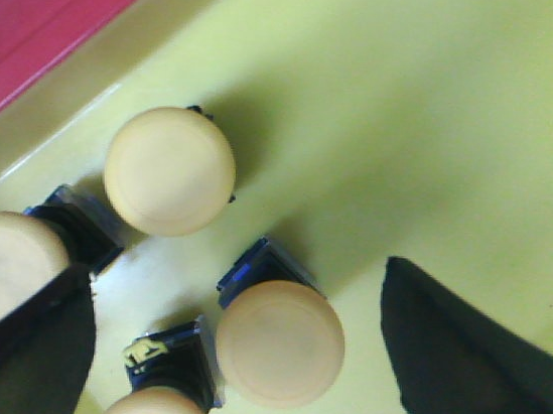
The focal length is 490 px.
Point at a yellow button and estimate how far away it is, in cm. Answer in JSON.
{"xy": [280, 333], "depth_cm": 14.5}
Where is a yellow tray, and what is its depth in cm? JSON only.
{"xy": [376, 74], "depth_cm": 21.5}
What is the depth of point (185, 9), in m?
0.21
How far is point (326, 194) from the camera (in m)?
0.22
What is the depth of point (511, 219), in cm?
21.4
